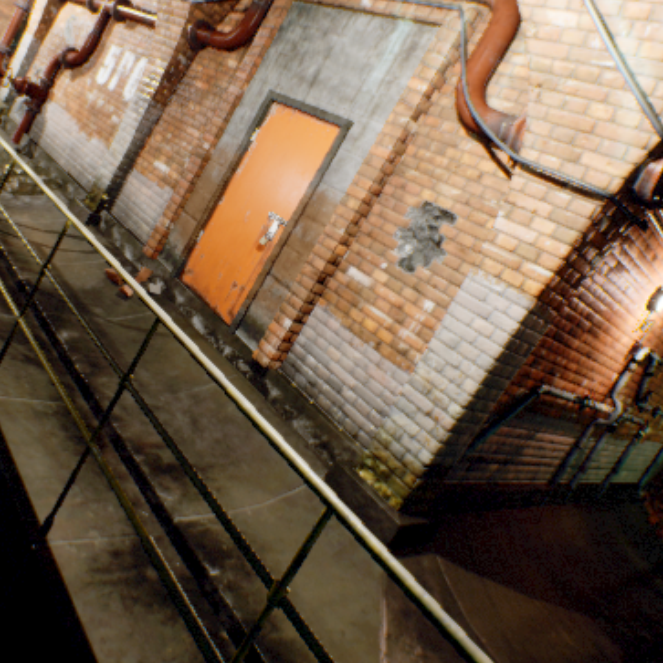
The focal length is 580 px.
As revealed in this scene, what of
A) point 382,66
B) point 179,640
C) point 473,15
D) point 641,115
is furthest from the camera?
point 382,66

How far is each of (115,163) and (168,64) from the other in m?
1.43

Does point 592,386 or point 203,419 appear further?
point 592,386

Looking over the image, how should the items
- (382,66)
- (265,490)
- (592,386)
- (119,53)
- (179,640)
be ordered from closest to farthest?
(179,640), (265,490), (382,66), (592,386), (119,53)

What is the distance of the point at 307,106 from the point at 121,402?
3.18m

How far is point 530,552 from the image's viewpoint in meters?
5.95

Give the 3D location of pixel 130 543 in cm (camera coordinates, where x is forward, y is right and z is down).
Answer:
(329, -113, 115)

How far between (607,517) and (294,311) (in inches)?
230

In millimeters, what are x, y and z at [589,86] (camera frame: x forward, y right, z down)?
(3579, 1522, -1487)

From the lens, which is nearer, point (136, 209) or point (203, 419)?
point (203, 419)

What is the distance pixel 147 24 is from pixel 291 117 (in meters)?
3.63

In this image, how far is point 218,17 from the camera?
6.60 metres

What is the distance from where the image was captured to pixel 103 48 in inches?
328

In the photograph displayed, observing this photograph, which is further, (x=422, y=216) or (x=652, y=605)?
(x=652, y=605)

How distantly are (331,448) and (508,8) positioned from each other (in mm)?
3544

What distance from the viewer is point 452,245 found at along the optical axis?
14.5 feet

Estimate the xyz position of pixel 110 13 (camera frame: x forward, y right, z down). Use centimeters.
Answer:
(793, -333, -480)

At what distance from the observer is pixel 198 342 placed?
18.0 ft

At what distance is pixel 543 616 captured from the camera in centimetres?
522

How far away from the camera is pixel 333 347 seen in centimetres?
489

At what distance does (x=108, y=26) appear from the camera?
8370 mm

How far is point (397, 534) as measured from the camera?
4.06m

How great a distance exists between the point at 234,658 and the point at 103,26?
913cm
